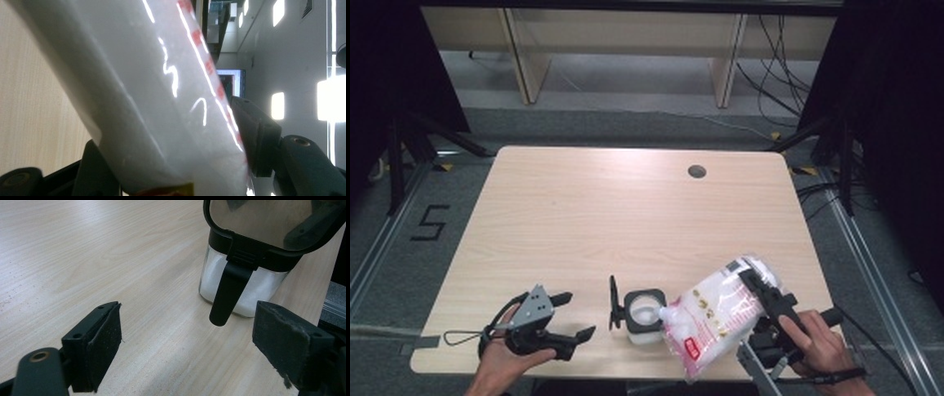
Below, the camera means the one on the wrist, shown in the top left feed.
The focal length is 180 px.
The picture puts the surface at (339,106) at a depth of 214 centimetres.
Comparing how far the surface at (265,30) and the bag at (163,94) are from the camera, the nearer is the bag at (163,94).
The surface at (320,123) sits 235 centimetres from the camera.
